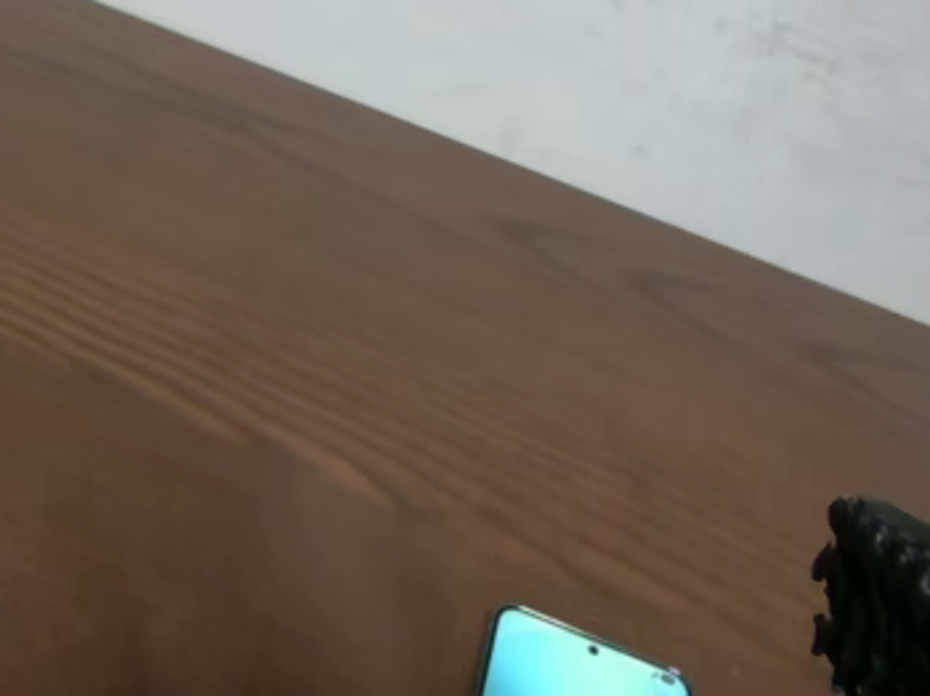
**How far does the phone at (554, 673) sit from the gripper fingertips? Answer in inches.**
8.3 in

